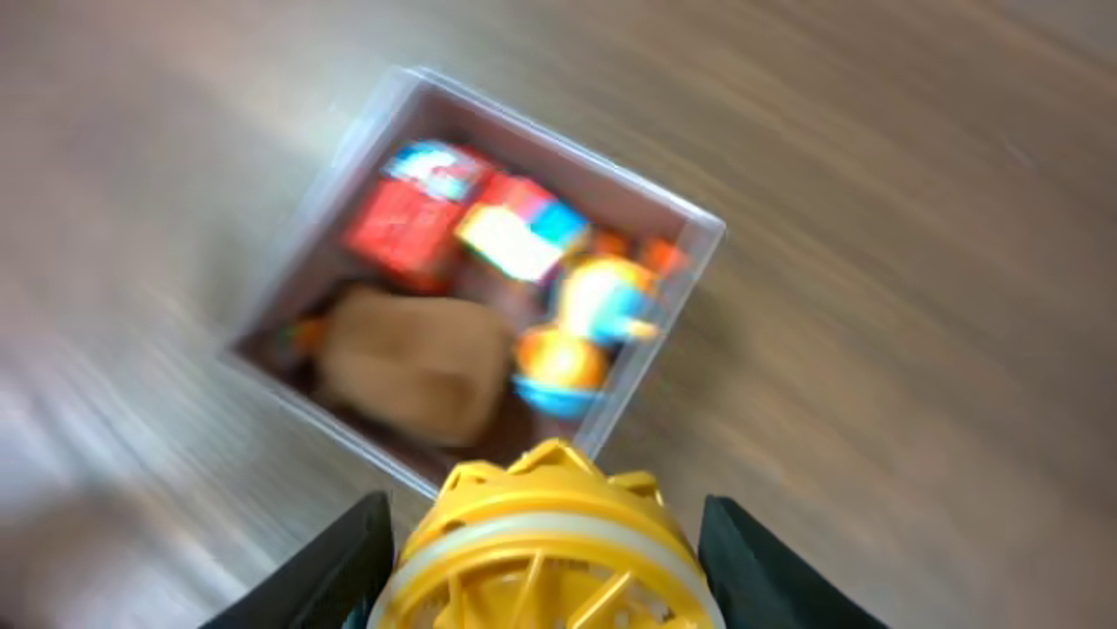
Of the yellow wheel-shaped toy near (545, 549) and the brown plush near (412, 350), the one in front from the camera's view is the yellow wheel-shaped toy.
The width across the brown plush near (412, 350) works out to 71 millimeters.
Tip to tip, the brown plush near (412, 350) measures about 101 millimeters.
The Euclidean distance from the brown plush near (412, 350) to the yellow wheel-shaped toy near (545, 549) measures 238 millimeters.
